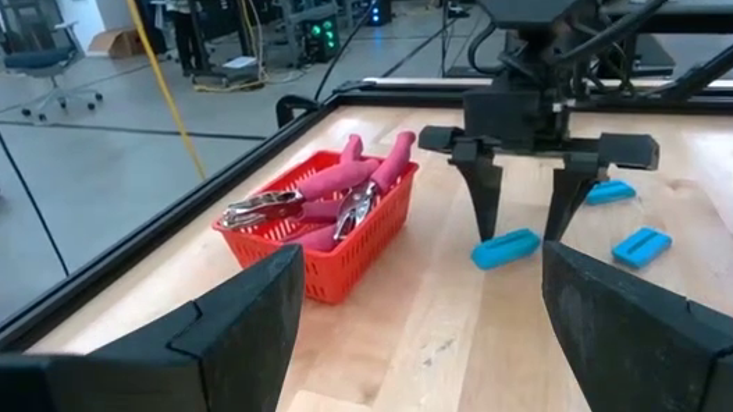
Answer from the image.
From the jaws, how far left or right is the blue eraser at (513, 245) (mm)? No need to be exact. Format: JSON Positive means left.
=> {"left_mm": -99}
Compute the distance along the gripper's forward axis from the finger tips to the tool basket at (334, 267). Measure in mm. No need to be exact. Format: JSON
=> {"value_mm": 172}
how much further forward from fingertips to the blue eraser at (513, 245)
Measure in mm. No need to be exact. Format: JSON
=> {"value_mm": 227}
Determine the lateral and vertical displacement of the end effector required to align it with the tool basket at (334, 267) in the gripper's own frame. Measure in mm. No need to be exact. Format: JSON Use signs: + is left and up.
=> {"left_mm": 40, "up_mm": -106}
